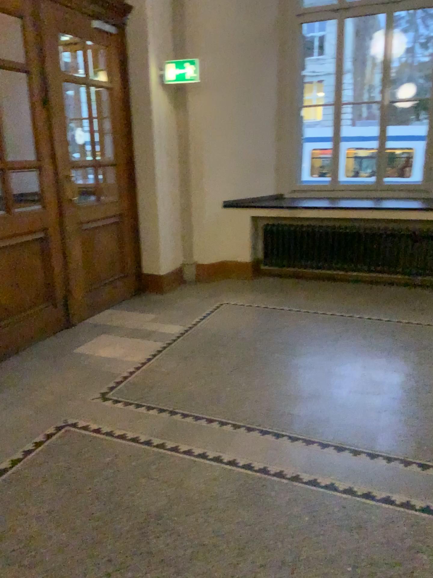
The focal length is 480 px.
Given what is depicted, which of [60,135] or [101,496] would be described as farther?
[60,135]

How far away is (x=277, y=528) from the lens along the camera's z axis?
76.1 inches

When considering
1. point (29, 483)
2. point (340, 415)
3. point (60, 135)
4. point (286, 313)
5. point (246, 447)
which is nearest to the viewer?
point (29, 483)

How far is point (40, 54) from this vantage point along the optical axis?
12.1ft

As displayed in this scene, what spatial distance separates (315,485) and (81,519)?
1036mm

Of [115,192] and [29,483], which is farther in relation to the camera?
[115,192]

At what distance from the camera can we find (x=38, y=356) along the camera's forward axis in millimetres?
3615

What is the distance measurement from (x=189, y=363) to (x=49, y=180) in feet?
6.21

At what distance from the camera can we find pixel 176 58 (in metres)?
4.95

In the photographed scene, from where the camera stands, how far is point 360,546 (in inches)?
72.3

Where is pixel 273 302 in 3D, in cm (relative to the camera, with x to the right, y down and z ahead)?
(57, 20, 477)

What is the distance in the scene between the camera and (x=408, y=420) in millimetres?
2695

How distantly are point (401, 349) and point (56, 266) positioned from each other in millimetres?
2884

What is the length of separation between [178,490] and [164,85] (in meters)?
4.10

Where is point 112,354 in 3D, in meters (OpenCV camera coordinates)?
(-0.78, 0.55, 3.64)

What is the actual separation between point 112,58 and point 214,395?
335 centimetres

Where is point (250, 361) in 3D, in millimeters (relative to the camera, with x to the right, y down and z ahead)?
(254, 573, 3482)

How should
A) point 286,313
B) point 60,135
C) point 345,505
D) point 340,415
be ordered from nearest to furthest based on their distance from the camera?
point 345,505 → point 340,415 → point 60,135 → point 286,313

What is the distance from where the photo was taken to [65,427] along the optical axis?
2.66m

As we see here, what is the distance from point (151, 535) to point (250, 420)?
0.96 metres

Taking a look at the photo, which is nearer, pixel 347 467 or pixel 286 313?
pixel 347 467

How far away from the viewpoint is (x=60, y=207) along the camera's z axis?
4.06 metres

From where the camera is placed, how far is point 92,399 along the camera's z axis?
9.73 feet
